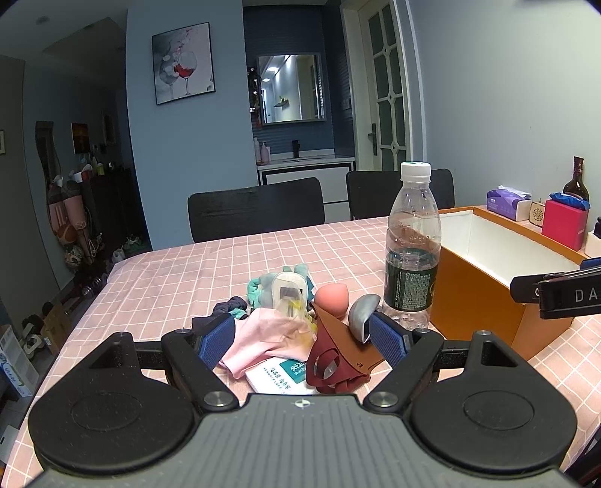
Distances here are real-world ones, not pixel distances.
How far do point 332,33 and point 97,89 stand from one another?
3.14 metres

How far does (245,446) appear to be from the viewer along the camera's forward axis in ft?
0.14

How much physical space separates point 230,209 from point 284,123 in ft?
6.20

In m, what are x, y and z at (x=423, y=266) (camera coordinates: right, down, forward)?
(0.140, 0.019, 0.305)

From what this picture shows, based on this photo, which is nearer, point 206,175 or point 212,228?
point 212,228

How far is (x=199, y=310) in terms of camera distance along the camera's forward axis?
0.47m

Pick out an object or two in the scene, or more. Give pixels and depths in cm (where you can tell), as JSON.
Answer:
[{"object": "dark scrunchie", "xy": [225, 309]}, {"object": "water bottle", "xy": [412, 247]}, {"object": "pink cloth", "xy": [259, 339], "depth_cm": 35.4}, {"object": "teal plush", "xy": [262, 285]}, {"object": "white packet", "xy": [282, 375], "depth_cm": 31.9}, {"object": "peach sponge egg", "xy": [331, 296], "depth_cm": 40.9}]

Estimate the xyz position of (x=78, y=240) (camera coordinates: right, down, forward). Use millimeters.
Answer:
(-2243, -98, 2163)

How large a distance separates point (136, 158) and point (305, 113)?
1.54m

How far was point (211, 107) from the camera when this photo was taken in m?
1.73

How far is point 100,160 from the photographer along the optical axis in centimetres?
284.9

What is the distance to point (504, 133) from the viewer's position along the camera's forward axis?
76.0 cm

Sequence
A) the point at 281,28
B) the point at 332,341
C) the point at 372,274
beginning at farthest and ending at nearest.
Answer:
the point at 281,28 → the point at 372,274 → the point at 332,341

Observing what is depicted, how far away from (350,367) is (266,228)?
23.54 inches

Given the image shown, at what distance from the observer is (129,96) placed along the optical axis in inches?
60.86

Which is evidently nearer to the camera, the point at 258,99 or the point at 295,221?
the point at 295,221

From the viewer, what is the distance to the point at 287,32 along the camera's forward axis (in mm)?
2026

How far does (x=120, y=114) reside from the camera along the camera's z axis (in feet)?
10.01
